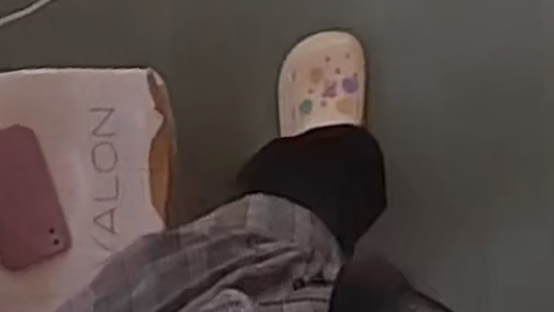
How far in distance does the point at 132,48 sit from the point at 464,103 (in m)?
0.586

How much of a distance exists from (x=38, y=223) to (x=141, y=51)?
0.434 metres

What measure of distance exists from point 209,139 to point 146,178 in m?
0.406

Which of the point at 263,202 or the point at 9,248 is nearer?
the point at 263,202

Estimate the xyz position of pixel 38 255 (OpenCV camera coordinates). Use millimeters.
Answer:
(-274, 114, 1096)

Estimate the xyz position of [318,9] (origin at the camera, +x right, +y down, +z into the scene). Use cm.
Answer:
(6.3, -22.3, 147.6)

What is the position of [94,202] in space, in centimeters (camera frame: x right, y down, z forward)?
(-20.9, 5.4, 109.6)

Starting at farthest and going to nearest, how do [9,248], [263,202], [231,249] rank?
[9,248] → [263,202] → [231,249]

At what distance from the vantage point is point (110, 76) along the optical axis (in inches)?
42.72

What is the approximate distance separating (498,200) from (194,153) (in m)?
0.545

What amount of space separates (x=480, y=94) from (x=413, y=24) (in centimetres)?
16.4

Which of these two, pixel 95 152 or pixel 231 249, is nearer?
pixel 231 249

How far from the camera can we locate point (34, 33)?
139.3cm

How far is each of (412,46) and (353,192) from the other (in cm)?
52.1

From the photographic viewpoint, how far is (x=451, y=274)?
171.0cm

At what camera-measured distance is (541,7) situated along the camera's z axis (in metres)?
1.572

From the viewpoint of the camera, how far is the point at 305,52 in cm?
131.0

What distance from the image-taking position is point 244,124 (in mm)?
1505

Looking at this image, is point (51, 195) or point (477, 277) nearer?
point (51, 195)

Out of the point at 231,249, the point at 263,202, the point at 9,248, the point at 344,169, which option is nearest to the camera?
the point at 231,249

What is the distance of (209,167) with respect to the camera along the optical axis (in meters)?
1.503

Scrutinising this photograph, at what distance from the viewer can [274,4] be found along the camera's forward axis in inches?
57.93

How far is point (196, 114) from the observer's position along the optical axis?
4.868 feet
